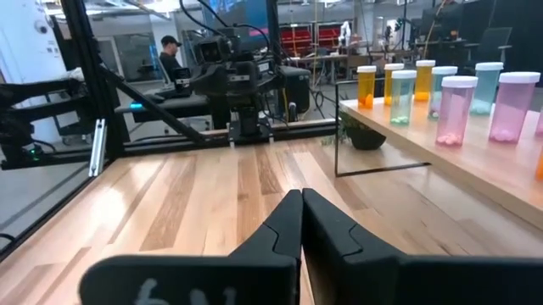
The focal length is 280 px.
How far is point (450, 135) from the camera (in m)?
0.25
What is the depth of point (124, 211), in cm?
47.2
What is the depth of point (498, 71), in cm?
31.9
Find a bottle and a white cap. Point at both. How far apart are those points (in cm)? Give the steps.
Bottle: pixel (517, 81), depth: about 22.8 cm
White cap: pixel (453, 81), depth: about 23.9 cm
Offset across the image: about 4.8 cm
Depth offset = 23.9 - 22.8 = 1.1 cm
Straight-line distance = sqrt(offset across the image^2 + depth offset^2) = sqrt(4.8^2 + 1.1^2) = 4.9 cm
